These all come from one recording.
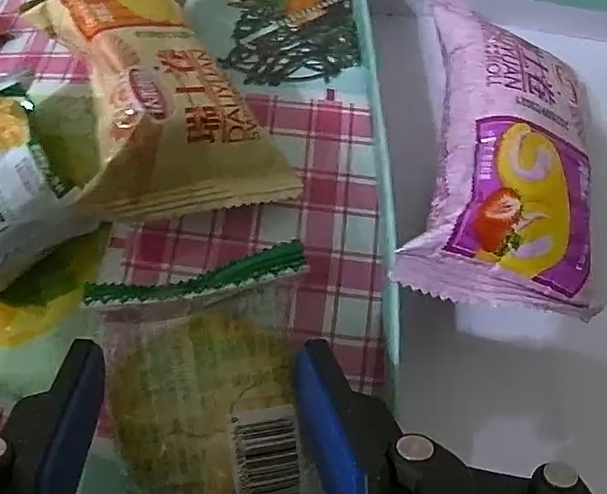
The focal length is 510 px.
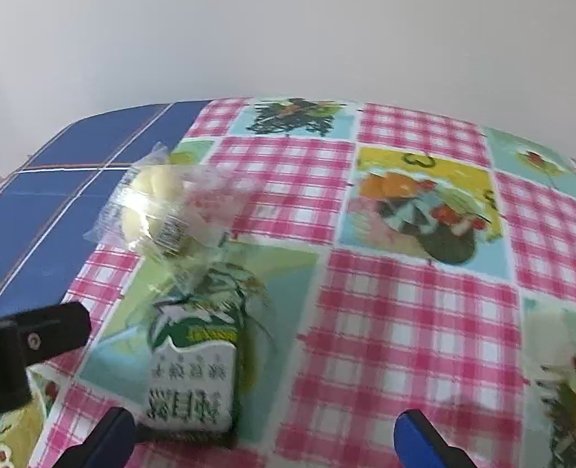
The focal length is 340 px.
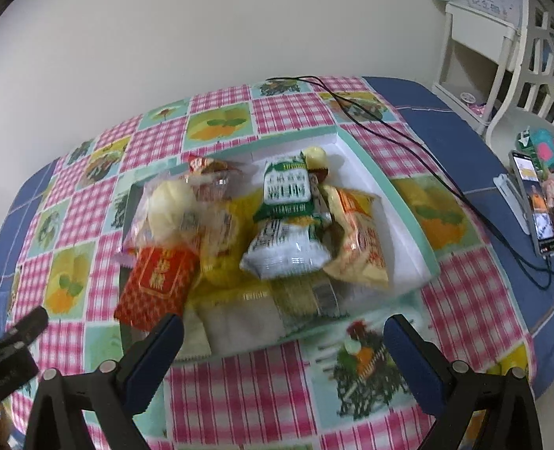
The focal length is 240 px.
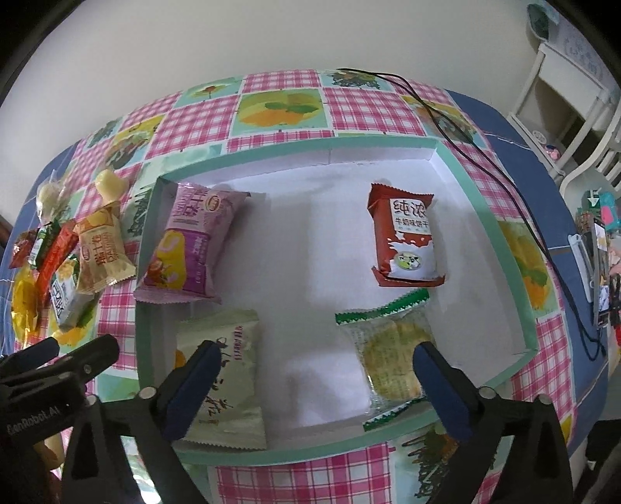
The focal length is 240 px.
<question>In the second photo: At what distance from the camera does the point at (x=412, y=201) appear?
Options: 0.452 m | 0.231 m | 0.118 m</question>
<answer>0.231 m</answer>
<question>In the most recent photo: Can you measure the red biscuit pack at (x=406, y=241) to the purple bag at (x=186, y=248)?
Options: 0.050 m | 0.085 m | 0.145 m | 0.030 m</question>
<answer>0.145 m</answer>
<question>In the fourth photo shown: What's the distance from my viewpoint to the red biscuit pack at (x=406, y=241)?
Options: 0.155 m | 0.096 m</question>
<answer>0.155 m</answer>
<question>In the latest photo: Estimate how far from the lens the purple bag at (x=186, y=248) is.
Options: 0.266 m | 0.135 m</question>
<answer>0.135 m</answer>
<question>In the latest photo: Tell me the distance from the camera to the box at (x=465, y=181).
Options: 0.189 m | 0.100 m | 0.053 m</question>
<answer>0.189 m</answer>
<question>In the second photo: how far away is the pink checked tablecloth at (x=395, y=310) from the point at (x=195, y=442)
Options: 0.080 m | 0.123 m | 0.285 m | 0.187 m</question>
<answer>0.123 m</answer>
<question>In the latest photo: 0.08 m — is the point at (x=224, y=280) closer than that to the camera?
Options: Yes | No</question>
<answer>No</answer>
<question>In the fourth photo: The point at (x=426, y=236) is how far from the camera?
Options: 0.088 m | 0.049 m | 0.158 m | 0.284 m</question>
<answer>0.158 m</answer>
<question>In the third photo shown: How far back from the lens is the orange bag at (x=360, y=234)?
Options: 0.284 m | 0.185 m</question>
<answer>0.185 m</answer>
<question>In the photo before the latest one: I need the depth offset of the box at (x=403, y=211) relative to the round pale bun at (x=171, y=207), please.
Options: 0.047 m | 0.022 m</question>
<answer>0.047 m</answer>
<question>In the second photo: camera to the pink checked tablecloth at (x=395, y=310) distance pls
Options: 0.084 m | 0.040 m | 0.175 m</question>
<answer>0.175 m</answer>
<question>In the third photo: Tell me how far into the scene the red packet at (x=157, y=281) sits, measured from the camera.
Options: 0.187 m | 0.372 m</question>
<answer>0.187 m</answer>
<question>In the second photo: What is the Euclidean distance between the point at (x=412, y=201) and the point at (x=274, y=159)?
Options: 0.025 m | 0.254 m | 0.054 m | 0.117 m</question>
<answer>0.117 m</answer>
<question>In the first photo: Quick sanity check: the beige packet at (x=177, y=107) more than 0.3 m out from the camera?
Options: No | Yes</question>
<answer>No</answer>
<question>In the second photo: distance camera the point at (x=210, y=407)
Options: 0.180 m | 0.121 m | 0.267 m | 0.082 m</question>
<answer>0.121 m</answer>
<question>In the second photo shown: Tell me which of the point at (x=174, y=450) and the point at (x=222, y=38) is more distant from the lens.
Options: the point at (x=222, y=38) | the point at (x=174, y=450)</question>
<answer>the point at (x=222, y=38)</answer>
